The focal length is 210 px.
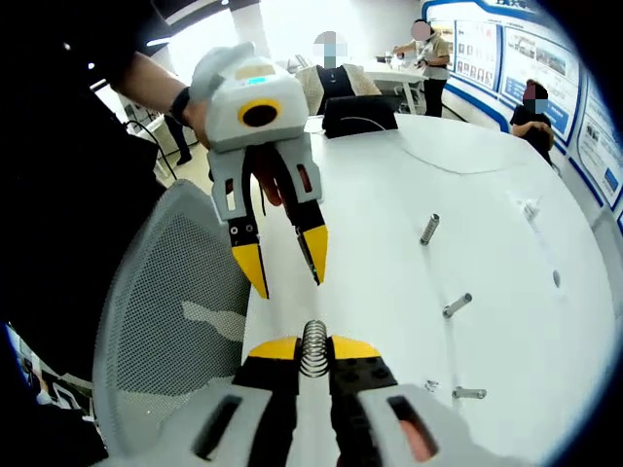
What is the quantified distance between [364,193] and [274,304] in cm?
25.0

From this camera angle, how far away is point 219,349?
253 millimetres

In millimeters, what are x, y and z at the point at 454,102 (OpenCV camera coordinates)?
(2265, -2266, 2180)

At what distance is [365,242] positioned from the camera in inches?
11.94

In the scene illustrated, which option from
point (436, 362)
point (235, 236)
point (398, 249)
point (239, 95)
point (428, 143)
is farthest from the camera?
point (428, 143)

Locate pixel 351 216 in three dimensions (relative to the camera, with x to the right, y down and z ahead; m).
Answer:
(0.061, -0.041, 0.337)

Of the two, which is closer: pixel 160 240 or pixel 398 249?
pixel 160 240

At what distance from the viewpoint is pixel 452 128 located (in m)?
0.521

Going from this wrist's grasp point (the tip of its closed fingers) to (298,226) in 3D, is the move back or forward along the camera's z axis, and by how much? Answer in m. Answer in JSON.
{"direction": "forward", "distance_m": 0.034}

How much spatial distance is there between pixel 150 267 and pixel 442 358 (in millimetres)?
377

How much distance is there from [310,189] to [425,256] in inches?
8.36

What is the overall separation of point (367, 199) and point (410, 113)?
2086 millimetres

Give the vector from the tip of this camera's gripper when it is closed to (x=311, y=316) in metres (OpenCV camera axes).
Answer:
(-0.008, 0.034, 0.123)

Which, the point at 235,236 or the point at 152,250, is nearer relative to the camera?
the point at 235,236

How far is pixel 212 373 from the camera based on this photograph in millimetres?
232

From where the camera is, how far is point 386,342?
21.4 cm

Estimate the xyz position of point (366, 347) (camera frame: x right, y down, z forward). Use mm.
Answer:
(25, 52, 89)

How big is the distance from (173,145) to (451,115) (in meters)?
4.508

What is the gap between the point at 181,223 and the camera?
0.235 meters

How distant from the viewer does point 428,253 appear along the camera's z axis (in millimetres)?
276

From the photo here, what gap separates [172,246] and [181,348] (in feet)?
0.451

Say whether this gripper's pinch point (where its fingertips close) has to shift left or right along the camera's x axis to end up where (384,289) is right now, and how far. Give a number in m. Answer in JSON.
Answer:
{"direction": "right", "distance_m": 0.088}

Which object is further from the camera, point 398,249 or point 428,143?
point 428,143

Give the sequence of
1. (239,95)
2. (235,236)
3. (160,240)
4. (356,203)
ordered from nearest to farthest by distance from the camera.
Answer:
1. (239,95)
2. (235,236)
3. (160,240)
4. (356,203)

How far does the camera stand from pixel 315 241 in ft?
0.534

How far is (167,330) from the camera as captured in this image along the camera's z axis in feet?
0.632

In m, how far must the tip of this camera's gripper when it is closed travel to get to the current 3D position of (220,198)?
0.125
